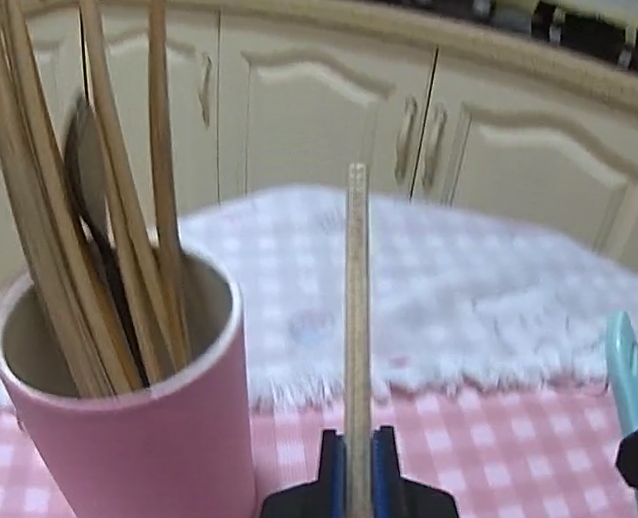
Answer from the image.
Prompt: Straight-line distance, the spot at pixel (177, 282) to the spot at pixel (342, 201)?
[1] 124 mm
[2] 255 mm
Response: [2] 255 mm

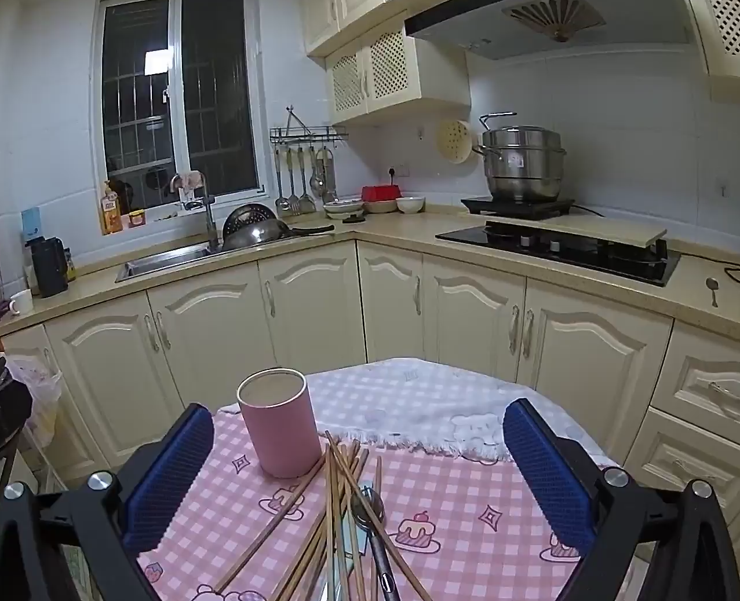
Prompt: Straight-line distance, the spot at pixel (505, 64) to the spot at pixel (229, 392)?
[1] 1814 mm
[2] 874 mm
[3] 421 mm
Response: [1] 1814 mm

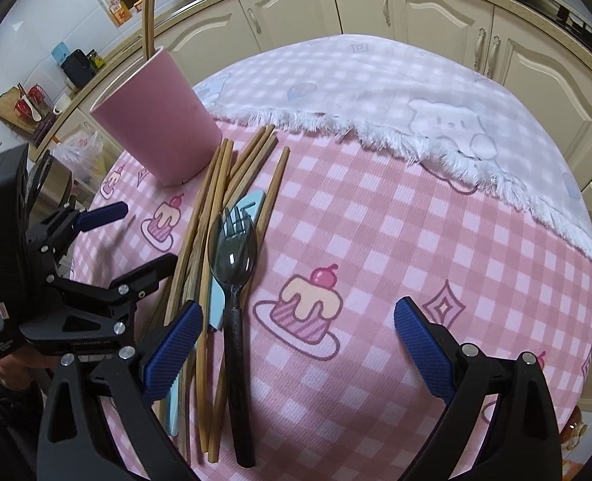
Prompt: Straight-line distance, the spot at pixel (392, 183) to the spot at pixel (349, 416)?
[1] 145 mm
[2] 50 mm
[3] 101 mm
[4] 71 mm
Response: [1] 145 mm

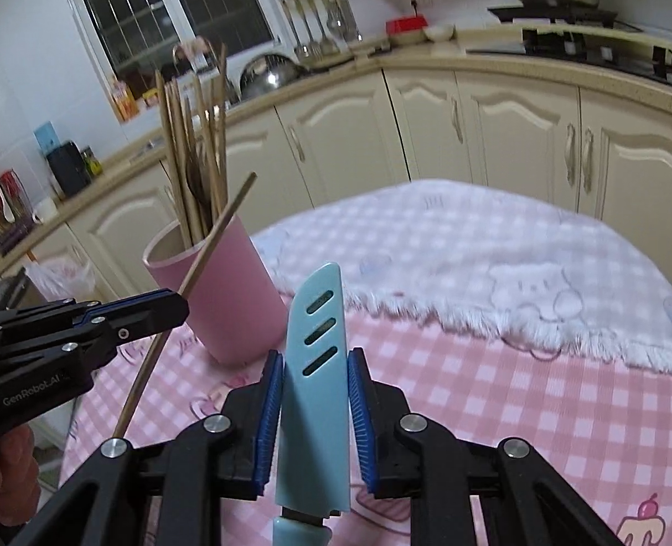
Prompt: Straight-line distance, the spot at pixel (254, 257) to the spot at pixel (189, 356)?
[1] 124 mm
[2] 86 mm
[3] 59 mm
[4] 180 mm
Response: [1] 124 mm

